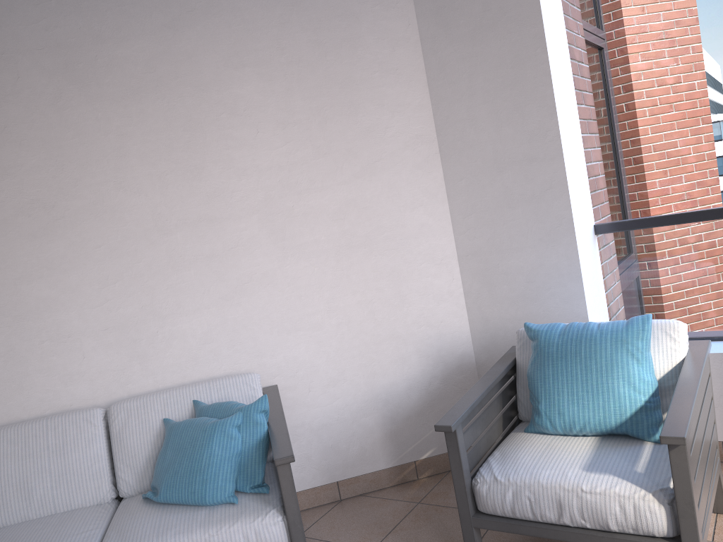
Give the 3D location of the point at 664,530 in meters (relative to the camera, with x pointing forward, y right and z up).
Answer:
(1.87, 0.91, -0.78)

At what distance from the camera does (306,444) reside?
3.03 metres

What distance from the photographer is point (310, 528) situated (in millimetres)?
2863

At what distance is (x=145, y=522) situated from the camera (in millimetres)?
2275

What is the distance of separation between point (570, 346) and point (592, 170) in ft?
3.87

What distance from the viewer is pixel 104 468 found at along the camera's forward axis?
259cm

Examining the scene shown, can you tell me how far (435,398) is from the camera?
314 centimetres

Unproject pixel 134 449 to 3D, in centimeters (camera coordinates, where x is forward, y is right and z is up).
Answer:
(261, -95, -74)

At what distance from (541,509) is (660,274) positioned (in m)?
1.42

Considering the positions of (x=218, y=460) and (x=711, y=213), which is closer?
(x=218, y=460)

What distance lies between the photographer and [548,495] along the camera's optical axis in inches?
80.7

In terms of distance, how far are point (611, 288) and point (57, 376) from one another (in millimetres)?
2630

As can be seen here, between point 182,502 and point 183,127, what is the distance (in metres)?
1.60

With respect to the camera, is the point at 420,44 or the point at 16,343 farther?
the point at 420,44

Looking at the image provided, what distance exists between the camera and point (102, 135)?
2.77 m

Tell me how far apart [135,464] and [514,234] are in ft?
6.39

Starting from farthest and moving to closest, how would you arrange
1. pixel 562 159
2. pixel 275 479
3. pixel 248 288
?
pixel 248 288, pixel 562 159, pixel 275 479

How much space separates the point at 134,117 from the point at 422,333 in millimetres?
1680

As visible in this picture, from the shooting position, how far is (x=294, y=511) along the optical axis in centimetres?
221

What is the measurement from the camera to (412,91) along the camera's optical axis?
9.92 ft

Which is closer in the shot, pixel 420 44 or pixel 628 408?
pixel 628 408

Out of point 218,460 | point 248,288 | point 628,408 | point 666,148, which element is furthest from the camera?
point 666,148

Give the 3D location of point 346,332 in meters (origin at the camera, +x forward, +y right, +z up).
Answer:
(3.04, -0.07, -0.30)
